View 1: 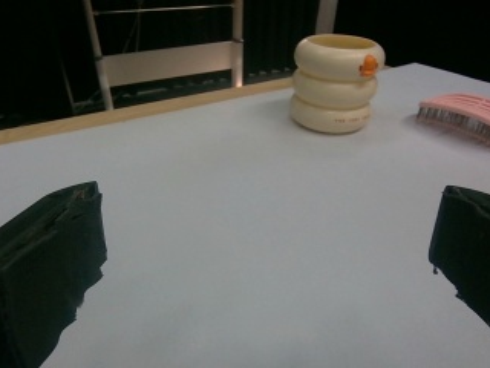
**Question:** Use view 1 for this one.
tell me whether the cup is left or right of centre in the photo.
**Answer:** Right.

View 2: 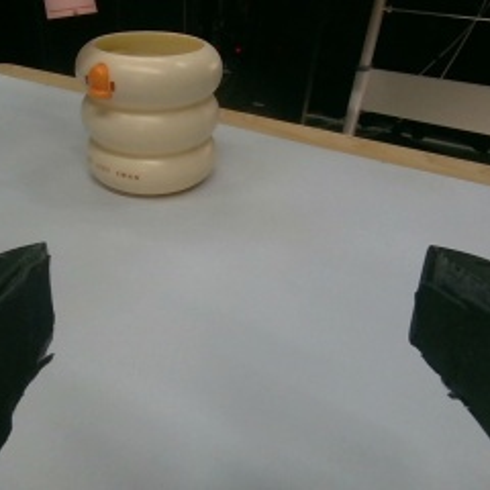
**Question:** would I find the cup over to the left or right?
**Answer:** Left.

